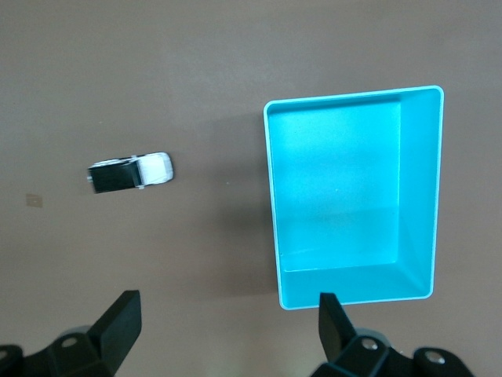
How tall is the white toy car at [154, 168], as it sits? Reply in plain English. It's 6.6 centimeters tall.
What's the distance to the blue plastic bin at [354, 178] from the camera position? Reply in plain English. Estimated at 52.8 centimeters.
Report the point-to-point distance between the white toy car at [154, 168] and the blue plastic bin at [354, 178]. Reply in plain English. Around 33.8 centimeters.
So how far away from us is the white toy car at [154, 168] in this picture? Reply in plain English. Its depth is about 49.3 centimeters.
